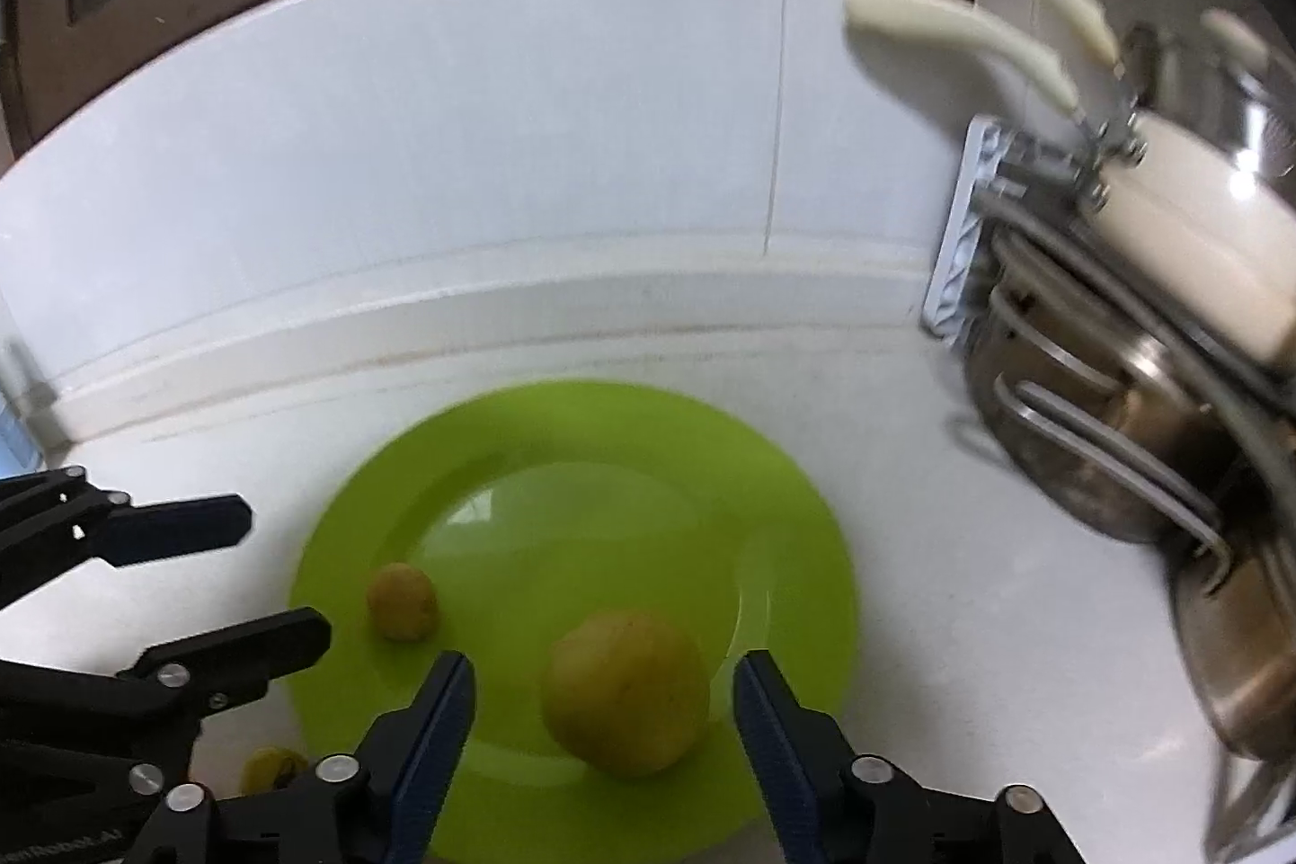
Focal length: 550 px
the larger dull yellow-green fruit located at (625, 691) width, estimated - 1.9 inches
